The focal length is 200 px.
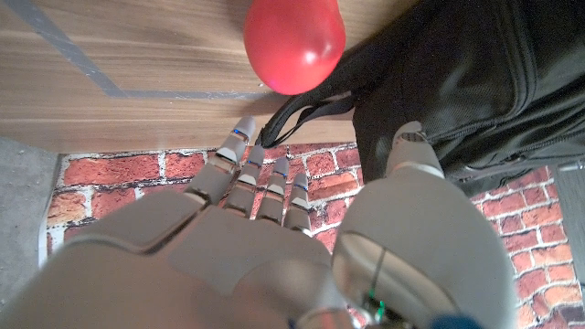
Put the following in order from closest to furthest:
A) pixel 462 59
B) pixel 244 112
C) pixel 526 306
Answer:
pixel 462 59 < pixel 244 112 < pixel 526 306

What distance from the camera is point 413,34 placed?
19.9 centimetres

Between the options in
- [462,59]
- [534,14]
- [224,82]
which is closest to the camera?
[534,14]

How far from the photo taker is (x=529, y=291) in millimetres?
729

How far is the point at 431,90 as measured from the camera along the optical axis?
6.76 inches

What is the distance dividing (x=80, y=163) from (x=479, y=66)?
2.210ft

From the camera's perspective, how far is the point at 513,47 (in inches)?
4.95

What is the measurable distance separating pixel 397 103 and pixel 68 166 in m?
0.635

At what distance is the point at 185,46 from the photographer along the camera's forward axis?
0.201m

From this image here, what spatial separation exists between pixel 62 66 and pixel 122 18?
104 mm

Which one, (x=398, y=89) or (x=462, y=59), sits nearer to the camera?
(x=462, y=59)

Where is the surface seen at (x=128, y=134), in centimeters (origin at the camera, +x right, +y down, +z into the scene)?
(-31.7, -6.4, 38.3)

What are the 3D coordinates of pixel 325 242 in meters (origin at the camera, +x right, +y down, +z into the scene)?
(0.082, 0.182, 0.562)

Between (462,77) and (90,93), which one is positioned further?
(90,93)

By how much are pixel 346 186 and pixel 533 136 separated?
1.461 ft

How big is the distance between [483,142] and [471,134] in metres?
0.020

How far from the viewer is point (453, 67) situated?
0.508 feet

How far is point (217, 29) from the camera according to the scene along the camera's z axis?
0.618 ft

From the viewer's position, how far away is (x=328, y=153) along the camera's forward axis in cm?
61.6

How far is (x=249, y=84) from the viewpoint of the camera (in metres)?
0.279

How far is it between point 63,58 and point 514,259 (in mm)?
1218

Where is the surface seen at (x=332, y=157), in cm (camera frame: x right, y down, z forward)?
(11.0, -3.9, 61.7)

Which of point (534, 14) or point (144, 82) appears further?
point (144, 82)
